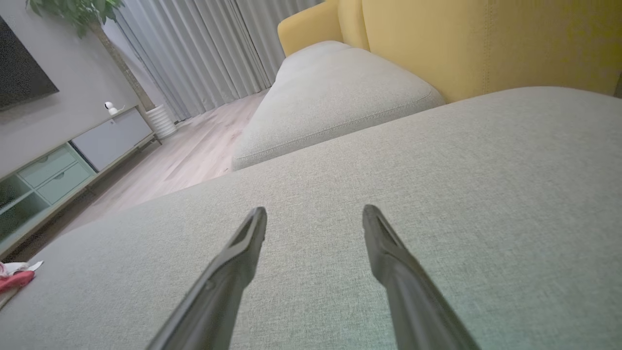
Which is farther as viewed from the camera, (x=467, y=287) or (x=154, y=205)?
(x=154, y=205)

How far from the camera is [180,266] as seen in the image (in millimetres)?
247

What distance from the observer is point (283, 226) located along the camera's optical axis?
24.2 cm

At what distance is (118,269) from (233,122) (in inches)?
94.34

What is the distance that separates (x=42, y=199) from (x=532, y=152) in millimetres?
2462

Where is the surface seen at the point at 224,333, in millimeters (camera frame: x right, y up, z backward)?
(-24, -38, -66)

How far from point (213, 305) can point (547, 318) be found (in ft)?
0.56

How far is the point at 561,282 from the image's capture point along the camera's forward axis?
0.435ft

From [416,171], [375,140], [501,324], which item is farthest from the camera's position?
[375,140]

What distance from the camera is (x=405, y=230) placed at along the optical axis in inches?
7.62

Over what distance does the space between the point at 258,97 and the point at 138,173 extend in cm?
168.0

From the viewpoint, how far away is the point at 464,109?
0.34 meters

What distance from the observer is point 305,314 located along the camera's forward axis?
6.58 inches

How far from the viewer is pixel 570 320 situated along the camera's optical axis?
0.12m

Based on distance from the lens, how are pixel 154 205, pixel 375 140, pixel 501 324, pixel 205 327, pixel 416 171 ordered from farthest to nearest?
pixel 154 205
pixel 375 140
pixel 416 171
pixel 501 324
pixel 205 327

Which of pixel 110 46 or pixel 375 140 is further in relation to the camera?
pixel 110 46

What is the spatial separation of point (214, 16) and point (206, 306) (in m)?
3.89

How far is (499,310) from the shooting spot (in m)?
0.13

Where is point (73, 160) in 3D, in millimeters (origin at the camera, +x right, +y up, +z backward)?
(-1874, 271, -1815)

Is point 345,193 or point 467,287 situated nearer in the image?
point 467,287

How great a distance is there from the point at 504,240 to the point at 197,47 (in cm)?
398.6

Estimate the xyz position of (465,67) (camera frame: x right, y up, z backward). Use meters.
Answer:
(0.321, 0.266, -0.489)

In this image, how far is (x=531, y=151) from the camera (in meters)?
0.22
